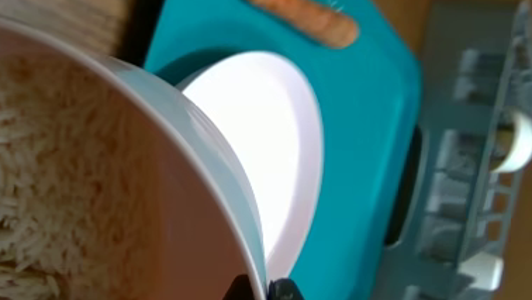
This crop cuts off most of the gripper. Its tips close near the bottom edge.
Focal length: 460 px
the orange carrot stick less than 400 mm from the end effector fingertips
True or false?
True.

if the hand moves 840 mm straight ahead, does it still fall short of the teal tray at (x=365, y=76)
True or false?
False.

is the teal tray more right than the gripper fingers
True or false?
True.

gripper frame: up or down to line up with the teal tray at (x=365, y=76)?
Down.

